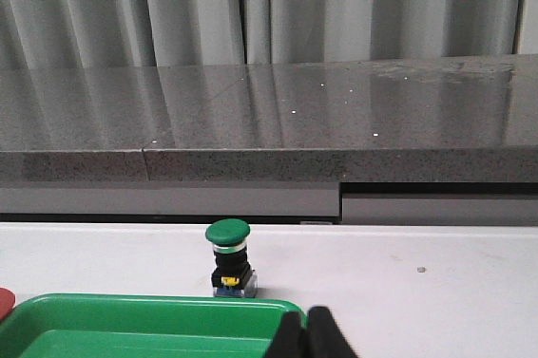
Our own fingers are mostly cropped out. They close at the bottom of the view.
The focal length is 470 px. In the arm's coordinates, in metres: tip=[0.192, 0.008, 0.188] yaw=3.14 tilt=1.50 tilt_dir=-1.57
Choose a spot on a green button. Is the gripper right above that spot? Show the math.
Green button: pixel (229, 232)
Where the gripper would land: below the image
Offset right in the image ≈ -0.068 m
Offset up in the image ≈ 0.261 m
Image right, in the arm's axes = (cos(yaw), sin(yaw)) = (cos(3.14), sin(3.14)) = (-1.000, 0.002)
Image up, in the arm's axes = (-sin(yaw), cos(yaw)) = (-0.002, -1.000)
Move = offset right × image right + offset up × image up = -0.068 × (-1.000, 0.002) + 0.261 × (-0.002, -1.000) = (0.067, -0.261) m
Goal = tip + move = (0.192, 0.008) + (0.067, -0.261) = (0.259, -0.253) m
Length of the move = √(0.067² + (-0.261)²) = 0.269 m
Lined up (within 0.02 m)? 0.269 ≥ 0.02, so no
